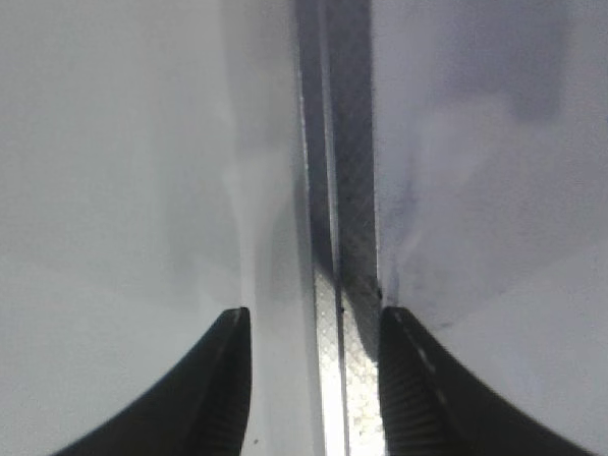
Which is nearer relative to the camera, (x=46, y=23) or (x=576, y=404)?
(x=46, y=23)

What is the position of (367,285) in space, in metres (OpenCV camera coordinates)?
(0.016, 0.014, 0.126)

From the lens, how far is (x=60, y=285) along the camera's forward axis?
0.127 meters

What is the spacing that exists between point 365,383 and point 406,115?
70 millimetres

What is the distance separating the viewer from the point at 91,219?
12.2cm

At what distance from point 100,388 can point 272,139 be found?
0.081 m

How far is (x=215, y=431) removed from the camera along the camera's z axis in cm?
8.3

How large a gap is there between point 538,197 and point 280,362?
77 mm

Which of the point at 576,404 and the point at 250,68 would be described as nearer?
the point at 250,68

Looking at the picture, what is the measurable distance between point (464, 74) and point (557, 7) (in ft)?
0.077

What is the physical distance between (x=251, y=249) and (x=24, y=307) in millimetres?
59

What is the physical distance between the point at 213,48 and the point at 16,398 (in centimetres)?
10.5

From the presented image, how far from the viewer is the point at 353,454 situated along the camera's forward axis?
140 millimetres

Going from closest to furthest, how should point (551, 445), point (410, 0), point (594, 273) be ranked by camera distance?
1. point (551, 445)
2. point (410, 0)
3. point (594, 273)

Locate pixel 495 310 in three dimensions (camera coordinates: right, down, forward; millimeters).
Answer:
(49, 21, 130)

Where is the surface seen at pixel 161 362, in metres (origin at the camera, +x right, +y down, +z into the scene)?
(-0.038, 0.035, 0.134)

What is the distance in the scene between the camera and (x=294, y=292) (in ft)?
0.421

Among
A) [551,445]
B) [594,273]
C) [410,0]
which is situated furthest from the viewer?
[594,273]

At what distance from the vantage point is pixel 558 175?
0.391 feet

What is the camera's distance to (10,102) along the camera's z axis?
113 mm

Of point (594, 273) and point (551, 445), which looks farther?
point (594, 273)

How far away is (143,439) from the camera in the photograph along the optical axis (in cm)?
6.9

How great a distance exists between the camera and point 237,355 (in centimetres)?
10.0
